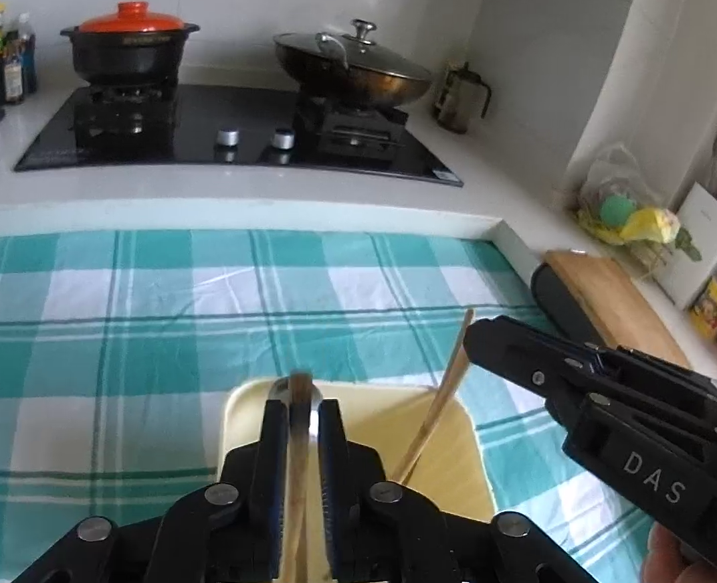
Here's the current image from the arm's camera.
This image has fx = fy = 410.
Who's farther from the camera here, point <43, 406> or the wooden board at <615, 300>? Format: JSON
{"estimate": "wooden board at <615, 300>"}

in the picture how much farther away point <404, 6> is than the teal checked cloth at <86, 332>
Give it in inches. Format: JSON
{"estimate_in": 21.5}

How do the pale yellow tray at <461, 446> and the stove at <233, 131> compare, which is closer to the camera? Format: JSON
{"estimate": "pale yellow tray"}

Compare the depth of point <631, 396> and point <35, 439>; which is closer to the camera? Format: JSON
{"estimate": "point <631, 396>"}

